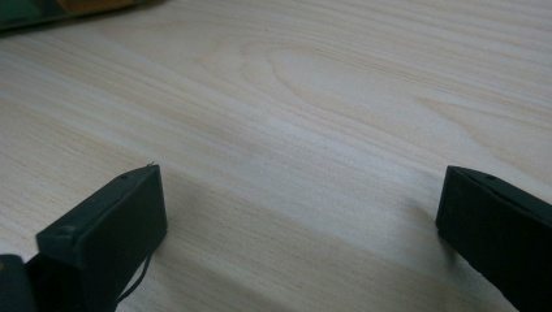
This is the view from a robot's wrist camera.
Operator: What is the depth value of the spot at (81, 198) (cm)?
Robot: 10.1 centimetres
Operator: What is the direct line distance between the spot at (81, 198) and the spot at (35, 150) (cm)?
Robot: 3.2 centimetres
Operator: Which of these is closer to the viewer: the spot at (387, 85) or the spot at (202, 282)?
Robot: the spot at (202, 282)
